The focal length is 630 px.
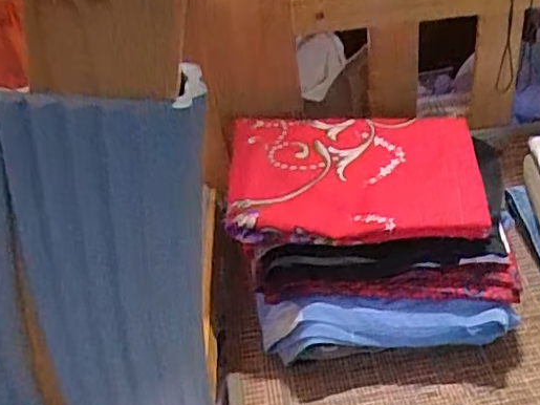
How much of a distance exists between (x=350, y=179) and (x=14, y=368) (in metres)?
0.384

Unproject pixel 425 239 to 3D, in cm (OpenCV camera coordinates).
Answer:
(14.5, 3.5, 57.6)

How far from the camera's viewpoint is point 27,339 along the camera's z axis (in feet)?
1.051

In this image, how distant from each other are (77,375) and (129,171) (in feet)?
0.423

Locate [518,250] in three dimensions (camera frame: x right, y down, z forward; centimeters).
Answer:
(29.3, 5.6, 71.1)

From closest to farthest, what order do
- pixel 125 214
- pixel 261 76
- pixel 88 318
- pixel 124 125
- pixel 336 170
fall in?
pixel 124 125 < pixel 125 214 < pixel 88 318 < pixel 336 170 < pixel 261 76

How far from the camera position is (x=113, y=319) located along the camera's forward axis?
0.312m

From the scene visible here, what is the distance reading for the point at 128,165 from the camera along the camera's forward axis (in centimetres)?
26.0

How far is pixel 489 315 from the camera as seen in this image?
1.883 feet

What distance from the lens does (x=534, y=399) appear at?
56.3 cm

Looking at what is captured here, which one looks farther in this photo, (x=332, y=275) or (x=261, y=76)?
(x=261, y=76)

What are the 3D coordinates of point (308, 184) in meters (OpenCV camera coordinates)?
(0.040, -0.018, 0.640)

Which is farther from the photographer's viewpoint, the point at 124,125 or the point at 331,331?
the point at 331,331

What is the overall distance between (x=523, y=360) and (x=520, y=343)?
2.1cm

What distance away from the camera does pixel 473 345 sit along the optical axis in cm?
60.2

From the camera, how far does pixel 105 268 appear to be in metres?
0.294

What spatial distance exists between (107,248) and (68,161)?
0.155 ft

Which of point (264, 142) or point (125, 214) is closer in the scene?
point (125, 214)

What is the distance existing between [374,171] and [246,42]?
0.888 feet

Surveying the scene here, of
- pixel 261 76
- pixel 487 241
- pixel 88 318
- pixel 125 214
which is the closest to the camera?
pixel 125 214

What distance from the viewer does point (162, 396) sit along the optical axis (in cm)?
34.4

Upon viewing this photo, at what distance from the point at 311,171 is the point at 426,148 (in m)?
0.121

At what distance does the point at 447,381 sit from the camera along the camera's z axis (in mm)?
592
